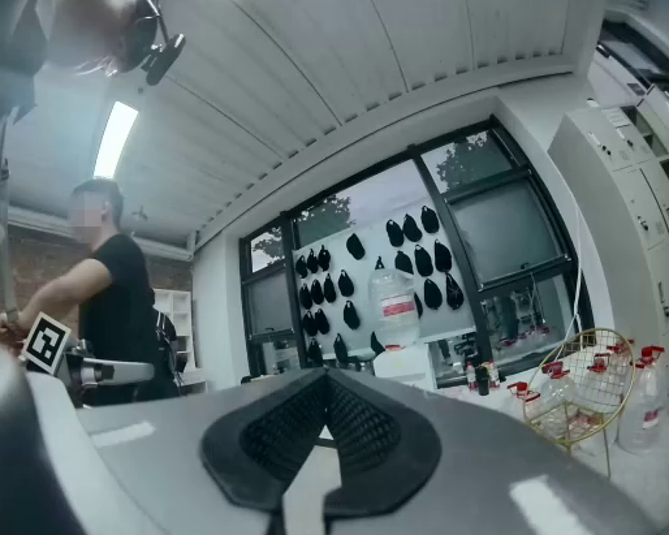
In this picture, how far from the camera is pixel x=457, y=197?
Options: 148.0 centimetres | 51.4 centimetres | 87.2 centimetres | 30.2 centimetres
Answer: 148.0 centimetres
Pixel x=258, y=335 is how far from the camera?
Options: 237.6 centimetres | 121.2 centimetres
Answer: 237.6 centimetres
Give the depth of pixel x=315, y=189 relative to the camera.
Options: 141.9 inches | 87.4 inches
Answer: 87.4 inches
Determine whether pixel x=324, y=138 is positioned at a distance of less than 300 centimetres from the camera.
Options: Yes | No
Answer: Yes
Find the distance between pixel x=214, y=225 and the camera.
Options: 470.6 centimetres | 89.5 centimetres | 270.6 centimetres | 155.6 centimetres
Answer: 270.6 centimetres
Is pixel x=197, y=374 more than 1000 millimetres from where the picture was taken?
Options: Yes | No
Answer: Yes
